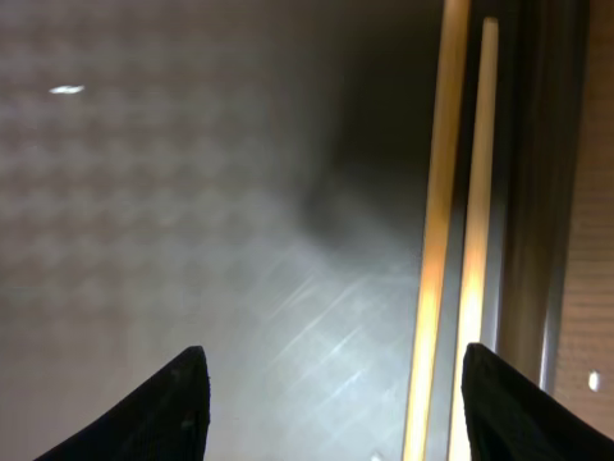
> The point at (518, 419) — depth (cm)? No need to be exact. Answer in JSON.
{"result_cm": 7}
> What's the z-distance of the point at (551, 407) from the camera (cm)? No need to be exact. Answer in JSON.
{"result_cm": 6}
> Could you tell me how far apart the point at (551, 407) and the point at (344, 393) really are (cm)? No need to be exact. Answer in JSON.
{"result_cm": 10}
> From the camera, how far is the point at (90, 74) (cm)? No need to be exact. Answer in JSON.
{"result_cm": 15}
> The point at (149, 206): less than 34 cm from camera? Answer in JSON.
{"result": true}
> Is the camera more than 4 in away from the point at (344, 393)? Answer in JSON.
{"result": true}
